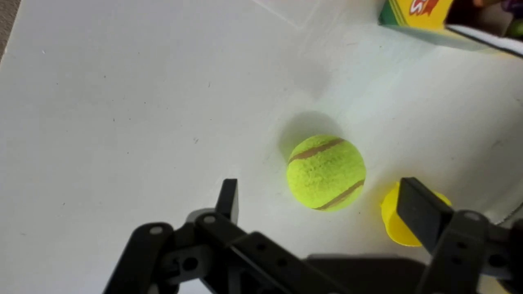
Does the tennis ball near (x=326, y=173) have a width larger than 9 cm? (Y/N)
N
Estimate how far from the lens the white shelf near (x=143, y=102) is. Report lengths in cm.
25.0 cm
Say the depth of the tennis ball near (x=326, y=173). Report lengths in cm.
22.8 cm
